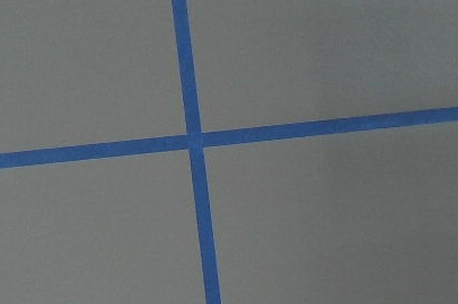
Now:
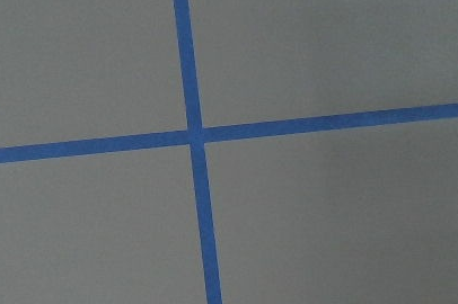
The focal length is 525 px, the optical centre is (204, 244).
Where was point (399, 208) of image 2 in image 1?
[398, 212]
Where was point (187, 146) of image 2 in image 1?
[186, 151]
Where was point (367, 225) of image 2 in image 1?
[366, 229]
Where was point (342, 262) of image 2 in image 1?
[341, 266]
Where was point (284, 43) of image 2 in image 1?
[283, 47]
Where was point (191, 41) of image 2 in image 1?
[189, 46]
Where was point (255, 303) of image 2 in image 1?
out of view
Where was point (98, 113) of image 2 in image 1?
[97, 118]
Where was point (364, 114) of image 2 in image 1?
[363, 118]
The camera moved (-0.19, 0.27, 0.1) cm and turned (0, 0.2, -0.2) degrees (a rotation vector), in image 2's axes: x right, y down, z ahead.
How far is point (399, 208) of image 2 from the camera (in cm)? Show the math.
In image 1: (398, 212)
Lens distortion: small
Corrected for the turn = (398, 212) rotated by (0, -0.2, 0.2) degrees = (396, 213)
Shift in y = 213 − 208 = 5 px, too small to triangulate
Depth by eye ≈ 36.2 cm
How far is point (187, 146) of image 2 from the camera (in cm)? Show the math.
In image 1: (186, 151)
Lens distortion: small
Corrected for the turn = (186, 151) rotated by (0, -0.2, 0.2) degrees = (184, 151)
Shift in y = 151 − 146 = 5 px, too small to triangulate
Depth by eye ≈ 35.6 cm
